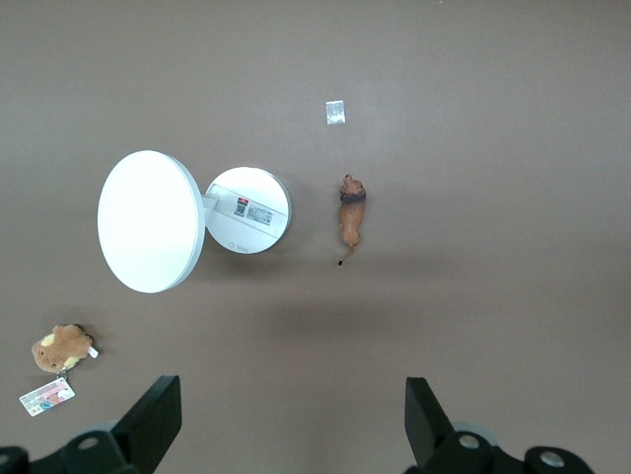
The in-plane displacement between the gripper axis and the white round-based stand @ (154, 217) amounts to 125 mm left and 68 mm up.
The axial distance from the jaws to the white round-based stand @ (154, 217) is 156 mm.
